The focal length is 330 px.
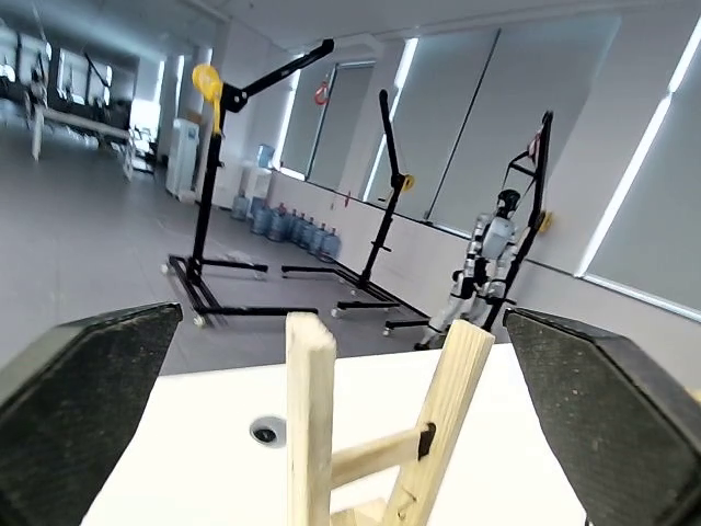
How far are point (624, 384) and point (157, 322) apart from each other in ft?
0.333

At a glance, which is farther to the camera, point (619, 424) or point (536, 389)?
point (536, 389)

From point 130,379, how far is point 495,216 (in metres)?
2.151

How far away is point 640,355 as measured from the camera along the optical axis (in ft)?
0.206

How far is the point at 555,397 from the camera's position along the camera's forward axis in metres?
0.077

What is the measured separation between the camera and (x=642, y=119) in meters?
2.016

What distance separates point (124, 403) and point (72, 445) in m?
0.015

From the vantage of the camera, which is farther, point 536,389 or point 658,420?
point 536,389

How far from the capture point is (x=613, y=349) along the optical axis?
0.208 ft

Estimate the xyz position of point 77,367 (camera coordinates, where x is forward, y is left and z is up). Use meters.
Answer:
(0.062, 0.051, -0.015)

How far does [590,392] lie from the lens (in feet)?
0.216

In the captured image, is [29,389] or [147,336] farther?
[147,336]

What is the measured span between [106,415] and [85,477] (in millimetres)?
12

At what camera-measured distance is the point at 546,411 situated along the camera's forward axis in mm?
80

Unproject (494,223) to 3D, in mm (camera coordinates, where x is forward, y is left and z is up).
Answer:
(1960, -851, 378)

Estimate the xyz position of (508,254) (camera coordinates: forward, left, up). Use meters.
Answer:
(2.156, -1.028, 0.210)

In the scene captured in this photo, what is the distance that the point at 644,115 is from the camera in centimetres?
200.7

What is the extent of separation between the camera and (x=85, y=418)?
0.213ft

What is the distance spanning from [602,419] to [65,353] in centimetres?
10.0

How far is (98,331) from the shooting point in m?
0.066
